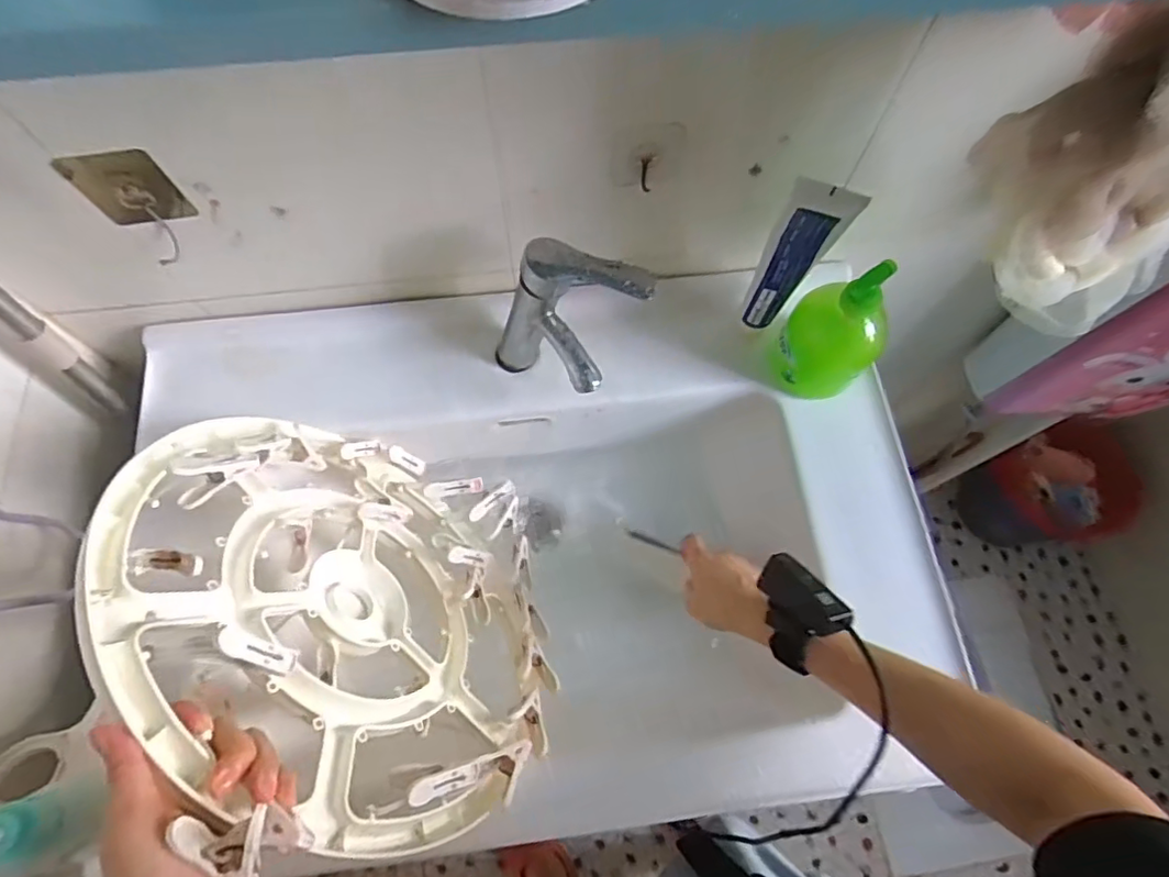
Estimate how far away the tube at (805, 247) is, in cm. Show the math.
Edges: (851, 191), (743, 323)
True size ≈ 14.3 cm
Size in the image = √((851 - 743)² + (323 - 191)²) = 171 px
Focal length ≈ 630 px
Distance from the camera = focal length × true size / size in the image = 630 × 14.3 / 171 = 52.7 cm
